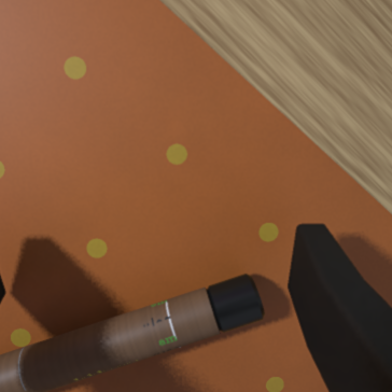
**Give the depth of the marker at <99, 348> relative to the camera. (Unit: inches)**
about 3.9 inches

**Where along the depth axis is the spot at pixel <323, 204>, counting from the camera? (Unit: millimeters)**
about 109 millimeters

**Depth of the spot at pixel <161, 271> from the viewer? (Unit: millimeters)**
about 108 millimeters

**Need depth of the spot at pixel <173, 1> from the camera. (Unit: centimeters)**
about 9.6 centimeters

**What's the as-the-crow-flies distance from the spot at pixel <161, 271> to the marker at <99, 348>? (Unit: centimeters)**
about 2.4 centimeters

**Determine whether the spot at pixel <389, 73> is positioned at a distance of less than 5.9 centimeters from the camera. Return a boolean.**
false

